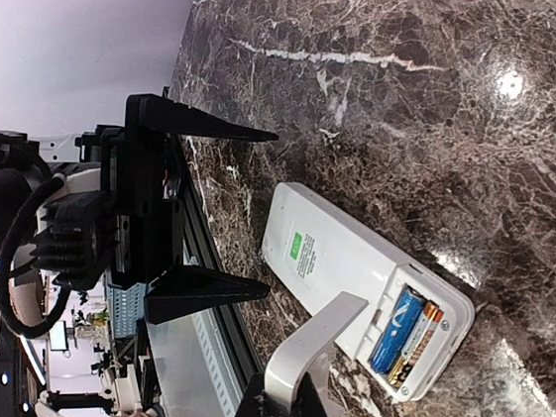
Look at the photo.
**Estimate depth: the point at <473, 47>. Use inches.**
4.4

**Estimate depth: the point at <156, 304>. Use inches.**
7.6

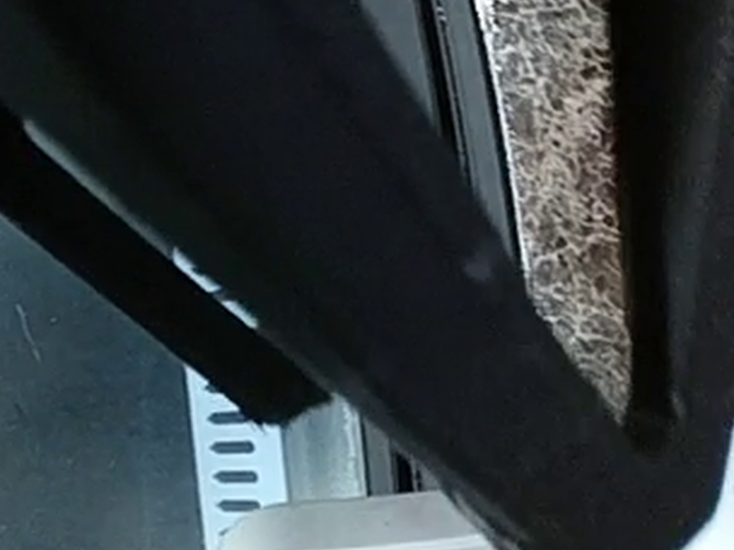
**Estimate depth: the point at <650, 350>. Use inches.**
2.6

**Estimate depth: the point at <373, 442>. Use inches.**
10.6

